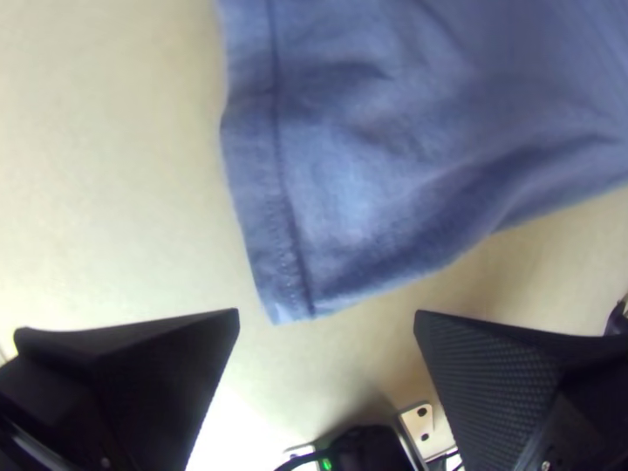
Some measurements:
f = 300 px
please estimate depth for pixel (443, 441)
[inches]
8.2 in

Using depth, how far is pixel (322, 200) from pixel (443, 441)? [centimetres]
24.4 cm

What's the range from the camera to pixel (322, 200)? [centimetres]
13.2 cm

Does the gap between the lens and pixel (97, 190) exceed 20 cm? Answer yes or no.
no

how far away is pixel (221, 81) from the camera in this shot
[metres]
0.115 m

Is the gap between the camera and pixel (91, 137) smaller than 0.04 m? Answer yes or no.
no

